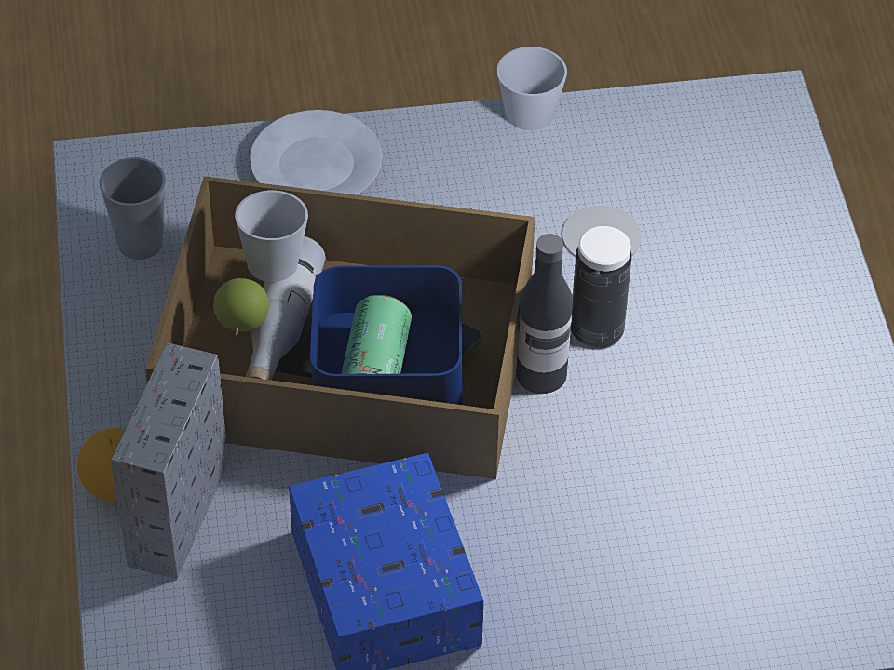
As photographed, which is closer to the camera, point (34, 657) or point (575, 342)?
point (575, 342)

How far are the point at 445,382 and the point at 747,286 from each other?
449mm

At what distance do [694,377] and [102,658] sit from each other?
2.529 ft

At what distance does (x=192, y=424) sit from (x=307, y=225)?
1.389 ft

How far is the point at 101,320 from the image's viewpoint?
294.5 cm

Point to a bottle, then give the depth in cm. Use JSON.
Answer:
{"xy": [545, 321], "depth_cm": 277.9}

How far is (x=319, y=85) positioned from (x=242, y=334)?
1.601 meters

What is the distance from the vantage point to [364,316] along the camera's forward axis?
9.266 ft

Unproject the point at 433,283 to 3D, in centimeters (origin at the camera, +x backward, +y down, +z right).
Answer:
(-287.1, -6.0, -1.6)

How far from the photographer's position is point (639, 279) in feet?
9.829

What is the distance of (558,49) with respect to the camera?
453.0cm

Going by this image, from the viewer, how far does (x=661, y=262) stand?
9.888ft

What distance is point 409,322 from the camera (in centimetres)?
284.9

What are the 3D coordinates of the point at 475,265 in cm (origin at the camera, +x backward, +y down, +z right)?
(-297.1, -8.4, 3.4)

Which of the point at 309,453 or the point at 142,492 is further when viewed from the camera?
the point at 309,453

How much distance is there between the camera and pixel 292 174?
309.7cm

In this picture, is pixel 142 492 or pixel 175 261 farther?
pixel 175 261

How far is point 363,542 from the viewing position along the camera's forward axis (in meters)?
2.635
